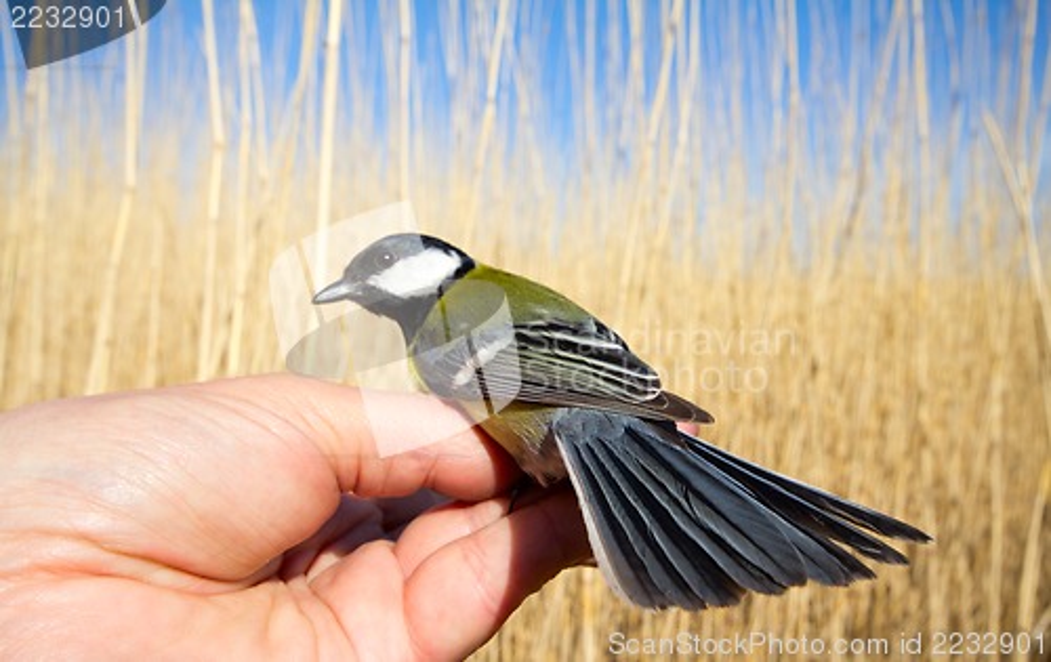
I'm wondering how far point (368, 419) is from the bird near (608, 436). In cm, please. 5.0 cm
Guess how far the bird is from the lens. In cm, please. 22.8 cm
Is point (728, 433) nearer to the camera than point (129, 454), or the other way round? Point (129, 454)
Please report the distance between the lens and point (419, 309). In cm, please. 27.9 cm
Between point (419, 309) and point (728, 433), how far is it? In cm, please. 10.8 cm
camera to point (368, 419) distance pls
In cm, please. 22.6 cm
